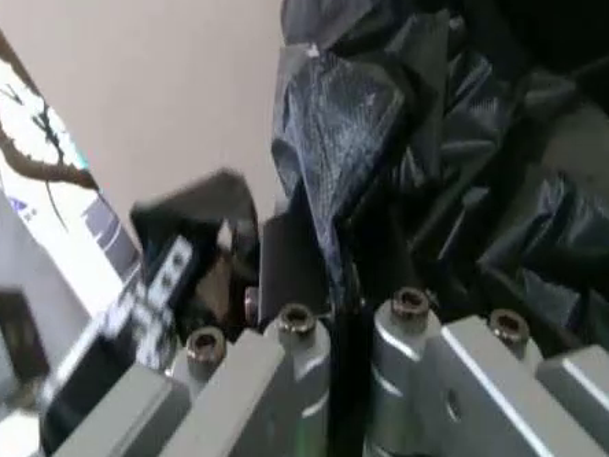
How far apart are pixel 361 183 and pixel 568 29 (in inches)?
12.74

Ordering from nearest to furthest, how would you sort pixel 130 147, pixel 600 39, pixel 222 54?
pixel 600 39 < pixel 222 54 < pixel 130 147

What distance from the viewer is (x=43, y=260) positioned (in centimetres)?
121.1

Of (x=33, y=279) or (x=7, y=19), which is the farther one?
(x=33, y=279)

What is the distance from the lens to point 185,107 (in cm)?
58.3

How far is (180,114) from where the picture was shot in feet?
1.940

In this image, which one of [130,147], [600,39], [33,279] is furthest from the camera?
[33,279]

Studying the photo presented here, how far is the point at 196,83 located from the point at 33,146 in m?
0.824

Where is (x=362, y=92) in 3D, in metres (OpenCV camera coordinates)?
(0.015, -0.026, 0.111)

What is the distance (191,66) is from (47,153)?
0.816m

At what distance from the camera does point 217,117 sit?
0.568 m

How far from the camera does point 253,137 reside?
22.05 inches

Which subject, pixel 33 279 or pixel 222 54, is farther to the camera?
pixel 33 279

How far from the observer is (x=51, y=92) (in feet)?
2.192

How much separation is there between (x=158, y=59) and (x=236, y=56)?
12.2cm

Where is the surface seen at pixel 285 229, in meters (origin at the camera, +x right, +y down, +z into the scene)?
(-0.005, 0.000, 0.121)

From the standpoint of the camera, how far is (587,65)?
1.158 ft

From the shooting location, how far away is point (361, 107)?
110 mm

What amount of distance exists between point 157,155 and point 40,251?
790mm

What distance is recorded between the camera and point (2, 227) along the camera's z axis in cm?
115.0

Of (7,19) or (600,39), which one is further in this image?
(7,19)

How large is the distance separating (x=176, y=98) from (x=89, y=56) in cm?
15.0

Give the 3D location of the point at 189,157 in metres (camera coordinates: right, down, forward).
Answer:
(-0.162, -0.077, 0.618)
